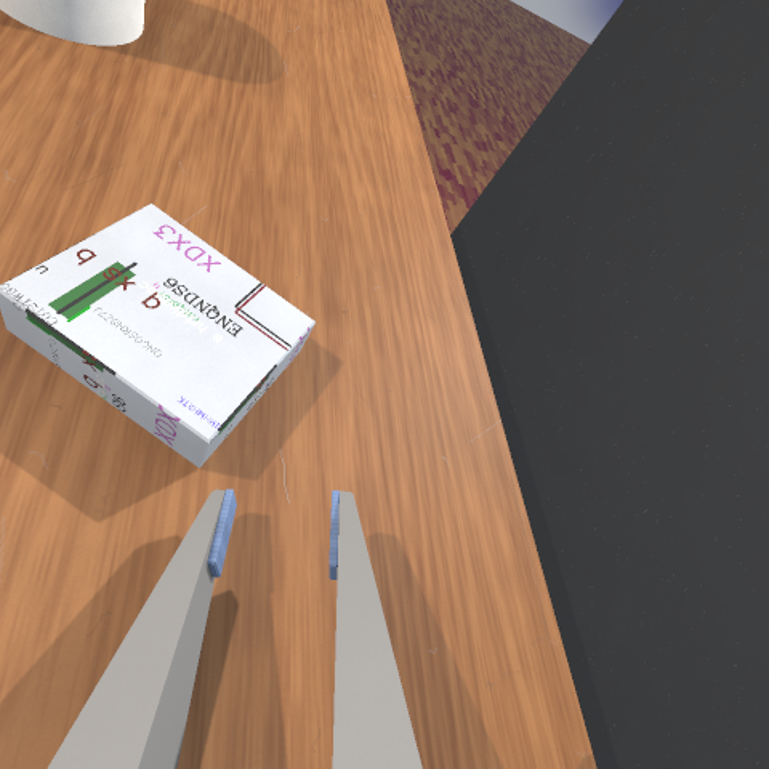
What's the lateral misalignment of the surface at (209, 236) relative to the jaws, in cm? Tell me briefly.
From here, 4.6 centimetres left.

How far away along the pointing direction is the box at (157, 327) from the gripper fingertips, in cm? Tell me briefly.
Roughly 4.2 centimetres ahead of the tips.

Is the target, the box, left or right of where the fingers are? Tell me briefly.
Easy: left.

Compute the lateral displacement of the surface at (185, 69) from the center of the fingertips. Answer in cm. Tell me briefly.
Approximately 8.2 centimetres left.

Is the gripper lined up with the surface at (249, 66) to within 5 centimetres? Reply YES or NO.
NO.

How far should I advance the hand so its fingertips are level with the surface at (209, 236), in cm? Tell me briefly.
Something like 12.2 centimetres.

